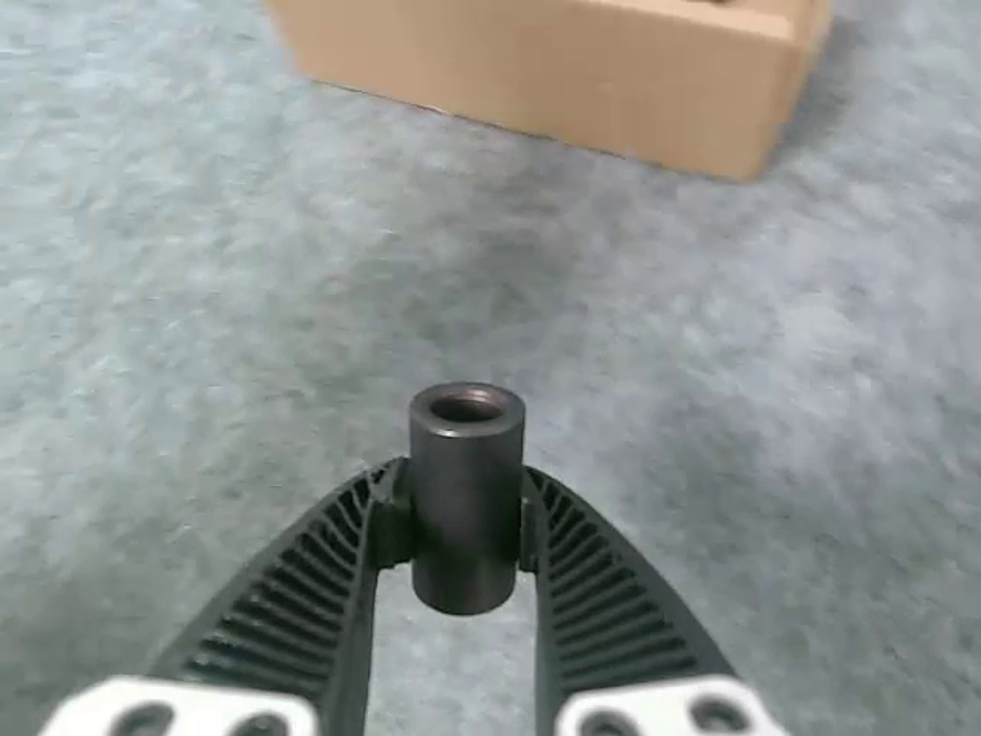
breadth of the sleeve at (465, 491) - 19 millimeters
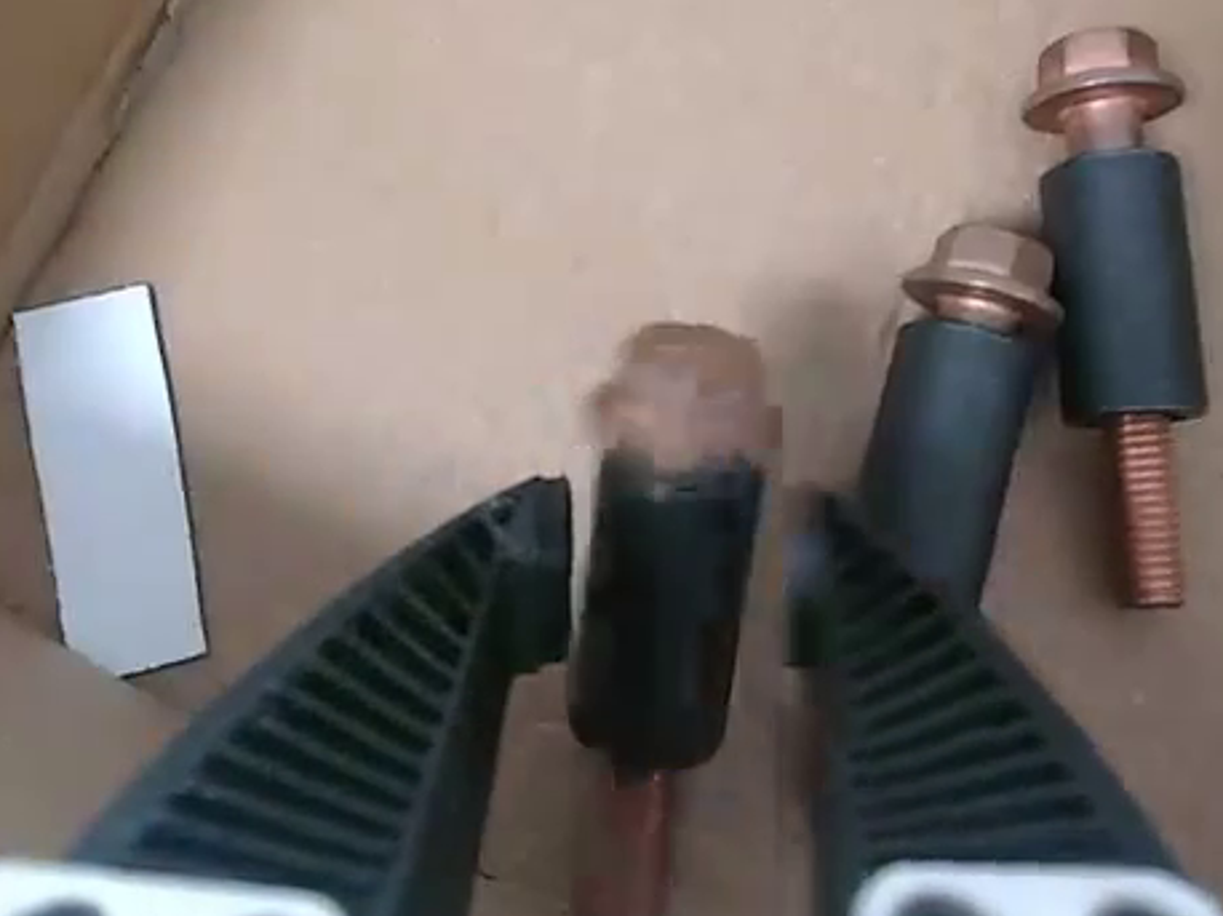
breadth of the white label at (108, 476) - 18 millimeters
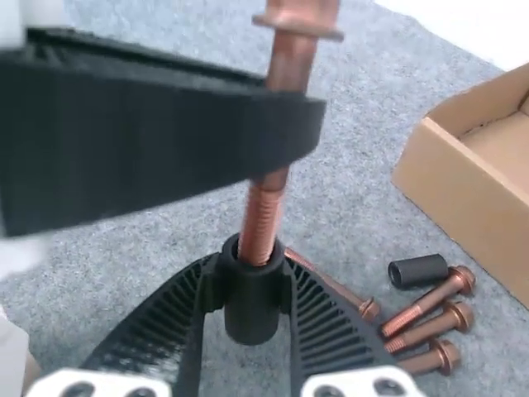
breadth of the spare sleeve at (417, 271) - 19 millimeters
